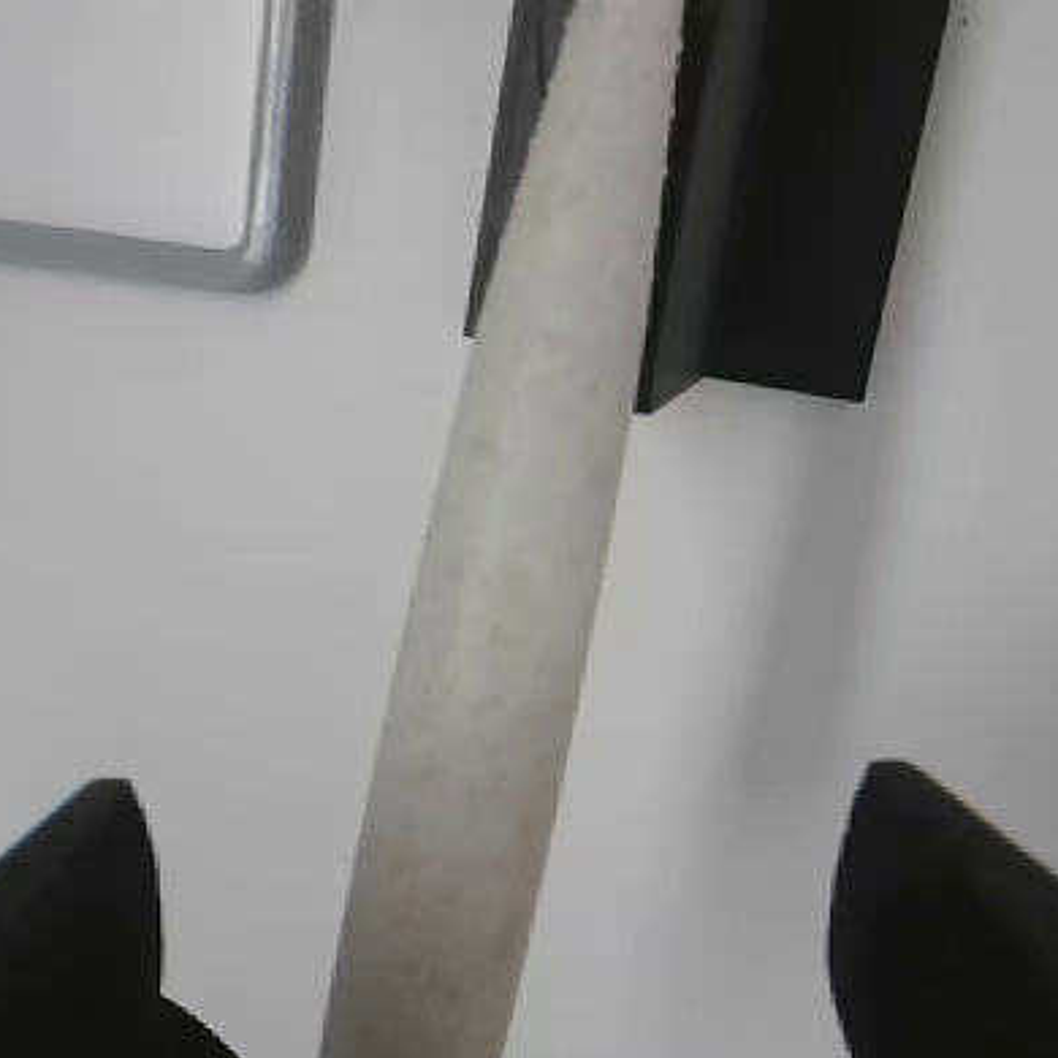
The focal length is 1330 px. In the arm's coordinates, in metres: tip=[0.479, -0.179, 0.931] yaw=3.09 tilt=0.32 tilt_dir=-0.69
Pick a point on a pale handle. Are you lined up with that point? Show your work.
Pale handle: pixel (492, 598)
Spot straight below the gripper: (523, 838)
Offset right in the picture ≈ -0.003 m
Offset up in the picture ≈ 0.024 m
Picture right, in the arm's axes = (cos(yaw), sin(yaw)) = (cos(3.09), sin(3.09)) = (-0.999, 0.052)
Picture up, in the arm's axes = (-sin(yaw), cos(yaw)) = (-0.052, -0.999)
Move = offset right * picture right + offset up * picture up = -0.003 * (-0.999, 0.052) + 0.024 * (-0.052, -0.999) = (0.002, -0.024) m
Target = tip + move = (0.479, -0.179) + (0.002, -0.024) = (0.481, -0.203) m
Distance to move = sqrt(0.002^2 + (-0.024)^2) = 0.024 m
Lined up (within 0.02 m)? 0.024 >= 0.02, so no
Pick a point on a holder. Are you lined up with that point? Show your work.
Holder: pixel (790, 191)
Spot straight below the gripper: (523, 838)
Offset right in the picture ≈ 0.018 m
Offset up in the picture ≈ 0.068 m
Picture right, in the arm's axes = (cos(yaw), sin(yaw)) = (cos(3.09), sin(3.09)) = (-0.999, 0.052)
Picture up, in the arm's axes = (-sin(yaw), cos(yaw)) = (-0.052, -0.999)
Move = offset right * picture right + offset up * picture up = 0.018 * (-0.999, 0.052) + 0.068 * (-0.052, -0.999) = (-0.022, -0.067) m
Target = tip + move = (0.479, -0.179) + (-0.022, -0.067) = (0.457, -0.246) m
Distance to move = sqrt((-0.022)^2 + (-0.067)^2) = 0.071 m
Lined up (within 0.02 m)? 0.071 >= 0.02, so no
